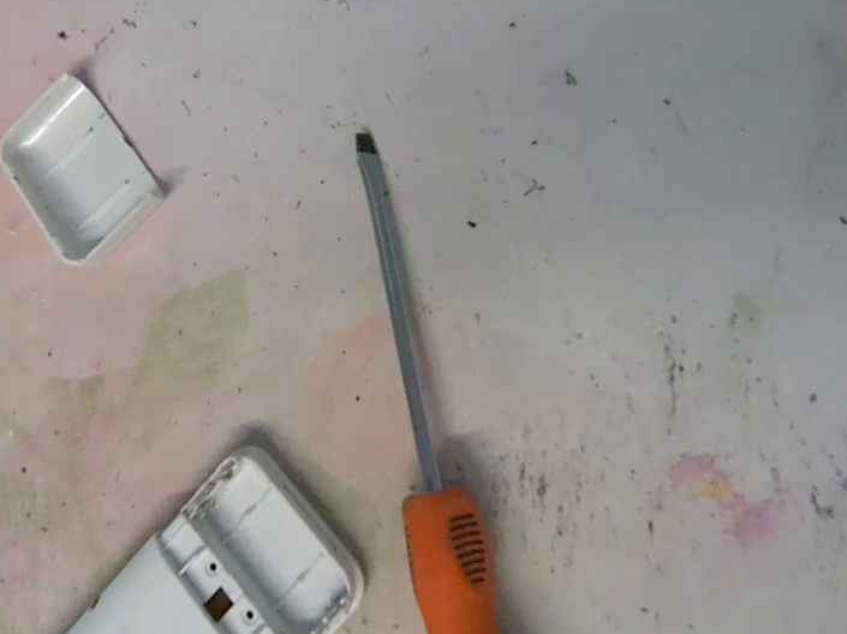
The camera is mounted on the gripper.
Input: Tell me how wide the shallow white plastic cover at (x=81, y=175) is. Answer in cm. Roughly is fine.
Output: ~4 cm
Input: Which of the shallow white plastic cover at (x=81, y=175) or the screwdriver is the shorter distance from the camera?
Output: the screwdriver
